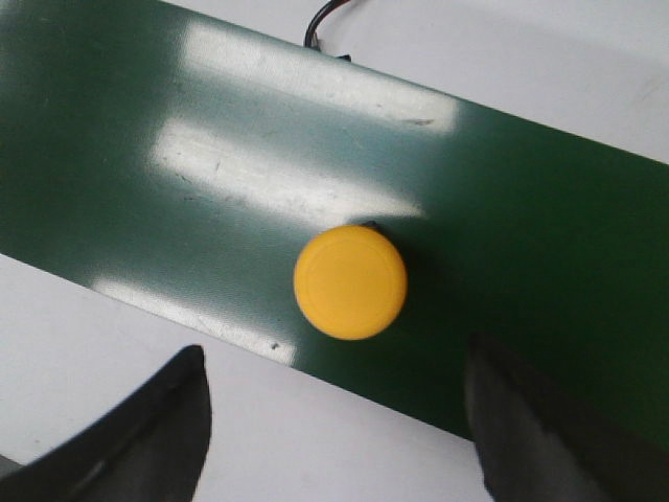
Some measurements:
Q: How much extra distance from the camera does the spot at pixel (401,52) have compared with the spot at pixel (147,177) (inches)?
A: About 1.9 inches
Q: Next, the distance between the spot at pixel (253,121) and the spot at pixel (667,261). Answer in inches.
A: About 7.8 inches
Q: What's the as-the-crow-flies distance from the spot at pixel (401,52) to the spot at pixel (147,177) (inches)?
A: About 6.3 inches
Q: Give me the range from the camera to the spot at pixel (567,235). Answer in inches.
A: About 9.1 inches
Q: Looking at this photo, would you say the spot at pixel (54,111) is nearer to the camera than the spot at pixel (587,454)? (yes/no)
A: No
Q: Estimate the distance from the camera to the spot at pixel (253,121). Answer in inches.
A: About 9.8 inches
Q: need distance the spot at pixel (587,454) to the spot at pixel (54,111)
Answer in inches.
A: About 10.8 inches
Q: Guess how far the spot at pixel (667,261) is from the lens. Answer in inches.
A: About 8.9 inches
